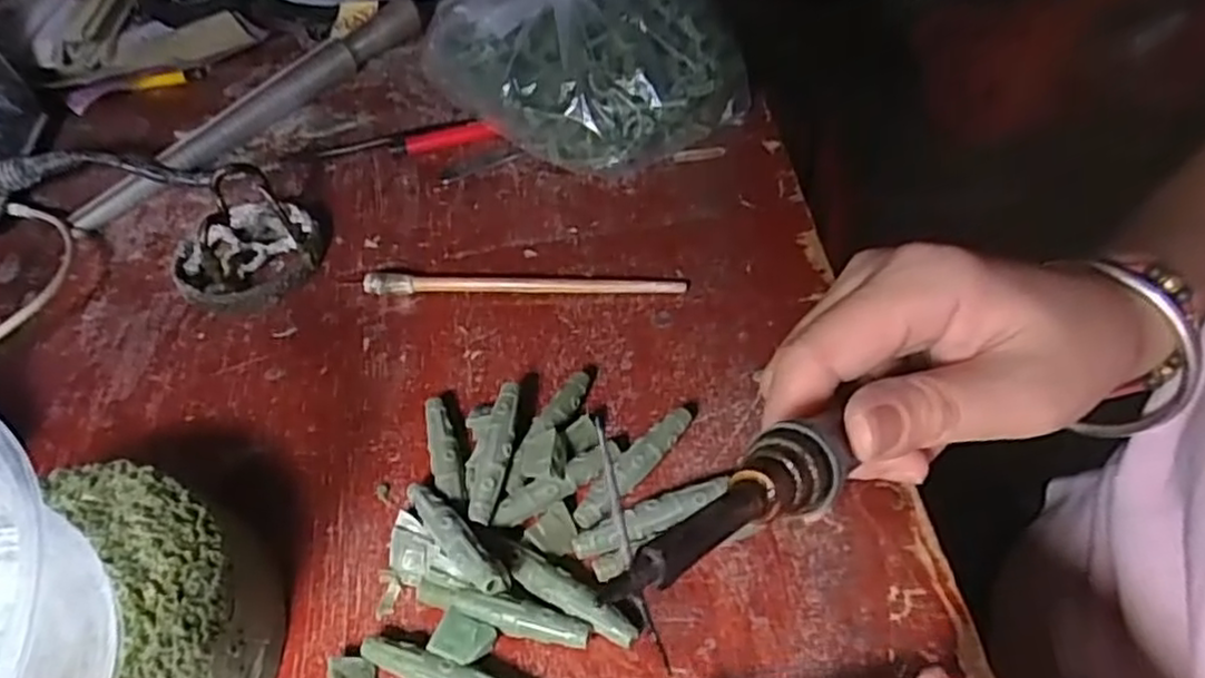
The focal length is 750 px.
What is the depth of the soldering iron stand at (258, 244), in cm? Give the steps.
Opposite edges: (175, 249), (326, 248)
Actual span across the line of sight ≈ 6.9 cm
Apparent span = √((326 − 175)² + (249 − 248)²) = 151 px
Depth = focal length × actual span / apparent span = 750 × 6.9 / 151 = 34.3 cm
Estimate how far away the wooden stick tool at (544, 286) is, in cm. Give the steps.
Opposite edges: (361, 284), (687, 284)
Actual span across the line of sight ≈ 14.3 cm
Apparent span = 687 − 361 = 326 px
Depth = focal length × actual span / apparent span = 750 × 14.3 / 326 = 32.9 cm
